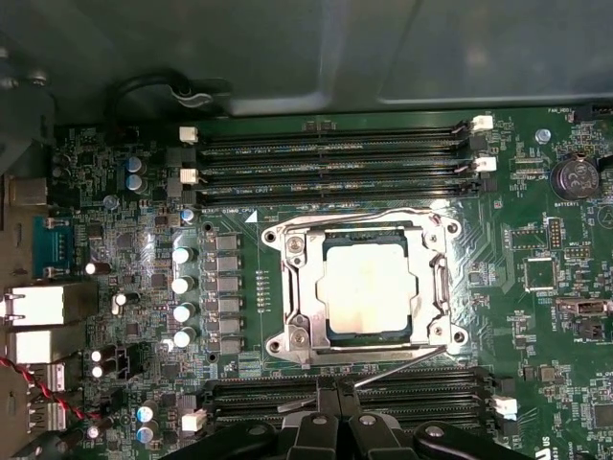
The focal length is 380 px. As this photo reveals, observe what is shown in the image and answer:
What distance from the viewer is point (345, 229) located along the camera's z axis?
7.59 inches

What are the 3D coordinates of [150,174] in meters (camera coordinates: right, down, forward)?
(-0.080, -0.031, 0.197)

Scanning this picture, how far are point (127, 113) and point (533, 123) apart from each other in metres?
0.21

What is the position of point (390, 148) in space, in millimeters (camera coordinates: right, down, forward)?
(44, -45, 198)

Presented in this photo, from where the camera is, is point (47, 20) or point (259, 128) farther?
point (259, 128)

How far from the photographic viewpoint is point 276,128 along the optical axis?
199 mm

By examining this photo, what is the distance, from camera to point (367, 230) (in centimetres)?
19.2

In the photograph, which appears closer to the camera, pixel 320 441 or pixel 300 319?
pixel 320 441

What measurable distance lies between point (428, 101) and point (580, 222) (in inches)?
4.07

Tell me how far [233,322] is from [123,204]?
0.08 m

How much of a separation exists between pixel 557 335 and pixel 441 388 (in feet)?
0.22

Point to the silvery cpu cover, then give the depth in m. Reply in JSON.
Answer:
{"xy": [305, 288], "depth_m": 0.189}

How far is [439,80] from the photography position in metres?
0.17

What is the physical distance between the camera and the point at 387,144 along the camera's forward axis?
0.650 feet

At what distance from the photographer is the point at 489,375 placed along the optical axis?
18.3 cm

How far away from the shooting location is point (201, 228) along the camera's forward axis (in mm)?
196

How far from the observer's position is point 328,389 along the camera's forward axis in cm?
14.3

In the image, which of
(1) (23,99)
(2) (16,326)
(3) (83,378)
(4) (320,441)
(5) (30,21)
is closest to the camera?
(4) (320,441)
